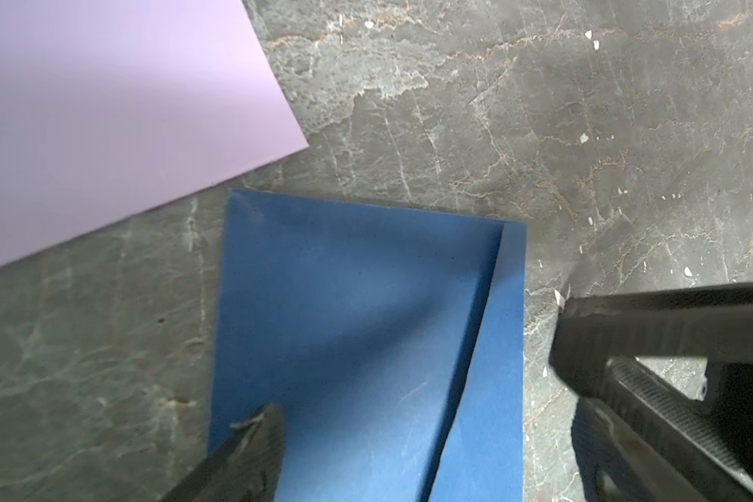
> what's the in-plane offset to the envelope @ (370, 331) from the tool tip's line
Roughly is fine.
2 centimetres to the left; 1 centimetre up
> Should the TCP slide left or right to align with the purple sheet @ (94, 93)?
Left
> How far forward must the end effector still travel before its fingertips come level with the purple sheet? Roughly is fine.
Approx. 2 centimetres
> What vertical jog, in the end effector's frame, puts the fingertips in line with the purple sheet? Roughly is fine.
7 centimetres up
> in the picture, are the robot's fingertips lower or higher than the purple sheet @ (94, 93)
Lower
